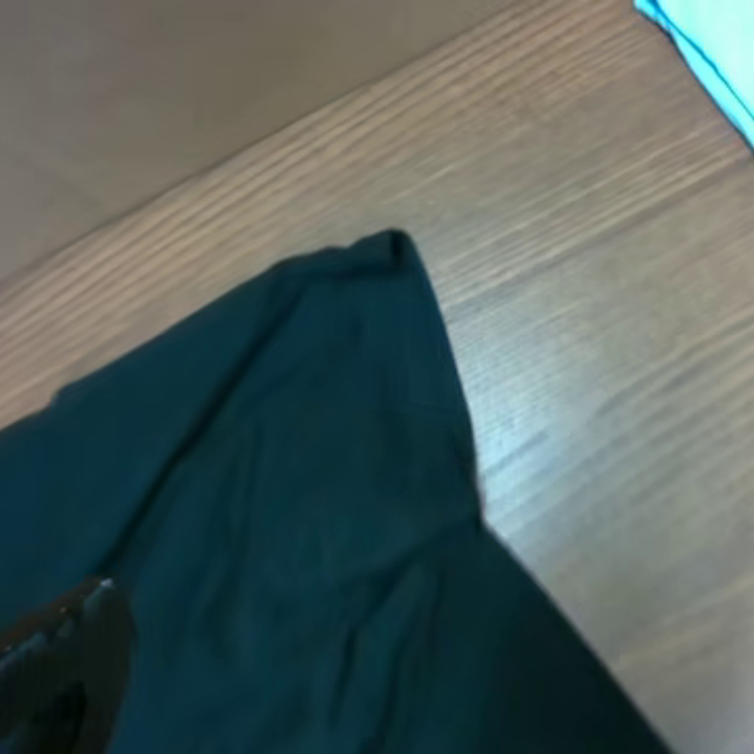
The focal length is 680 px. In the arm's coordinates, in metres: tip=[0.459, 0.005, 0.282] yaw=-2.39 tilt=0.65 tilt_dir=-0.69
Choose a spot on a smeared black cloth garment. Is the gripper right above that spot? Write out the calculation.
Smeared black cloth garment: at (239, 474)
Where the gripper would land: (497, 551)
Gap right in the image ~ -0.151 m
Gap up in the image ~ 0.042 m
Image right, in the arm's axes = (cos(yaw), sin(yaw)) = (cos(-2.39), sin(-2.39)) = (-0.731, -0.683)
Image up, in the arm's axes = (-sin(yaw), cos(yaw)) = (0.683, -0.731)
Move = gap right * image right + gap up * image up = -0.151 * (-0.731, -0.683) + 0.042 * (0.683, -0.731) = (0.139, 0.072) m
Target = tip + move = (0.459, 0.005) + (0.139, 0.072) = (0.598, 0.077) m
Distance to move = sqrt(0.139**2 + 0.072**2) = 0.157 m
Lined up (within 0.02 m)? 0.157 >= 0.02, so no
